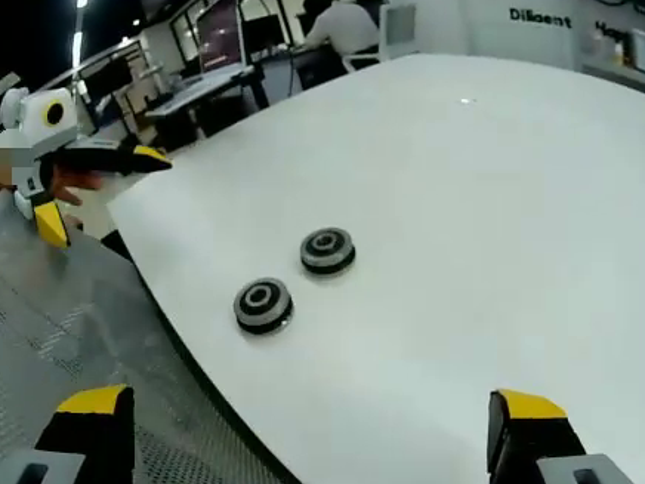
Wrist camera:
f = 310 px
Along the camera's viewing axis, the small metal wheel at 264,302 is 216 mm out.
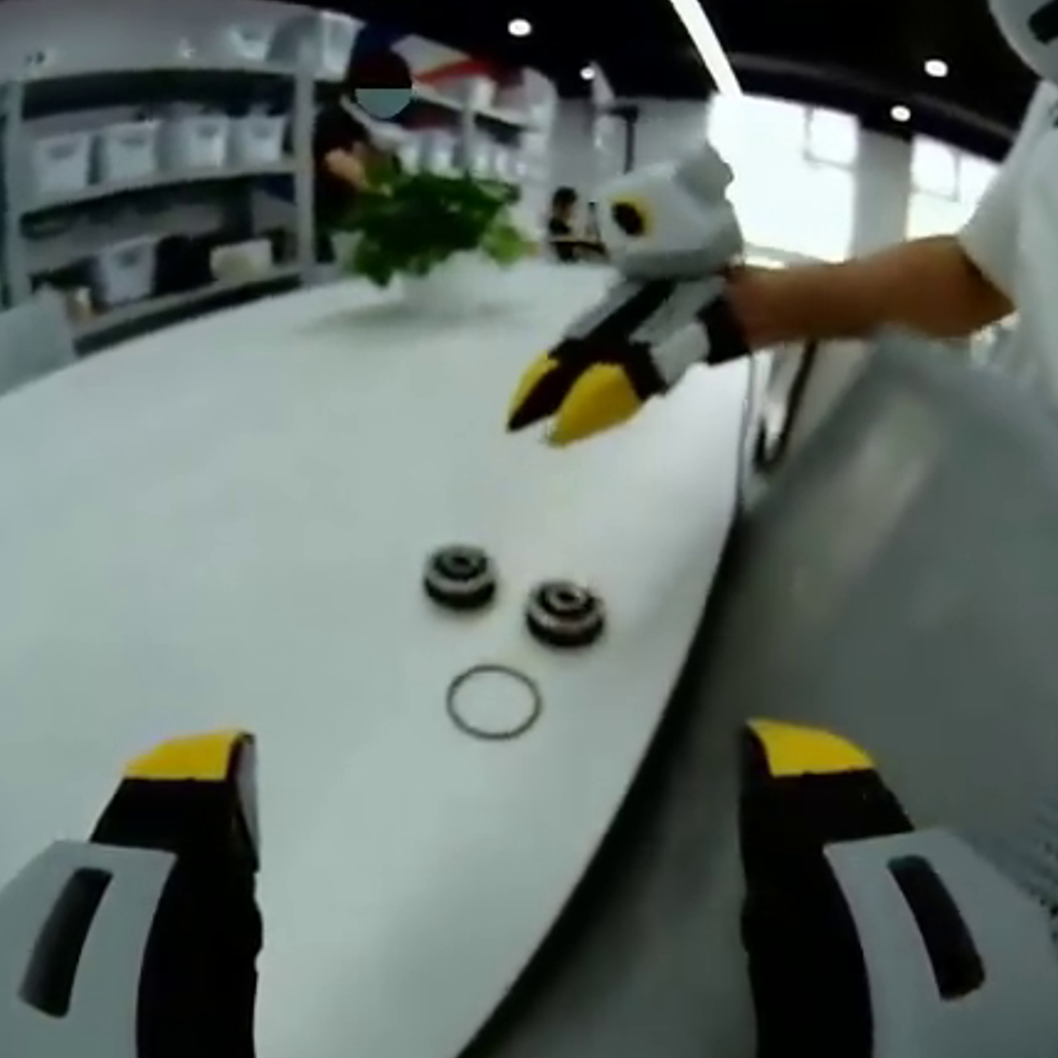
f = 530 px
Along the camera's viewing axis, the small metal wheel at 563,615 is 268 mm out.
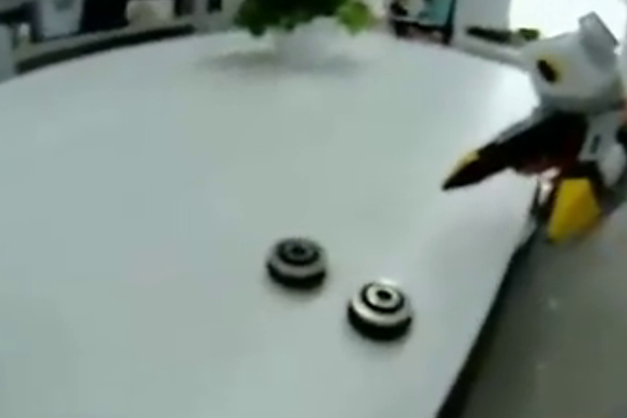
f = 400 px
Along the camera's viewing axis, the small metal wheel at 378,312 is 250 mm out.
